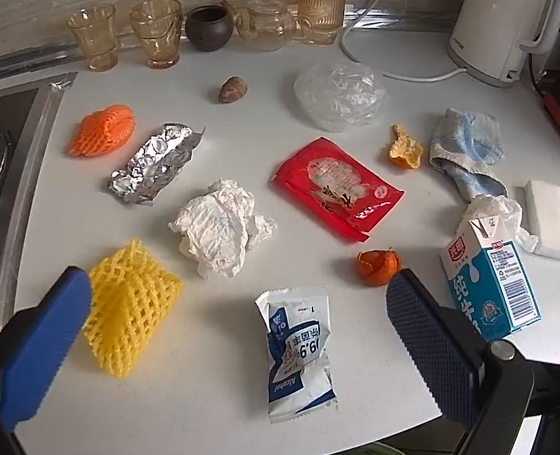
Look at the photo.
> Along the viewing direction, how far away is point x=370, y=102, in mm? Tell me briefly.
Seen from the camera, point x=370, y=102 lies at a depth of 402 mm.
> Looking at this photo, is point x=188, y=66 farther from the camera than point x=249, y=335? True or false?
true
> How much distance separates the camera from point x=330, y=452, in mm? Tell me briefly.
Seen from the camera, point x=330, y=452 lies at a depth of 244 mm.
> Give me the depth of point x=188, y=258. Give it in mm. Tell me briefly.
The depth of point x=188, y=258 is 323 mm.
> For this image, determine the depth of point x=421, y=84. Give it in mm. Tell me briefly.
Point x=421, y=84 has a depth from the camera of 488 mm.
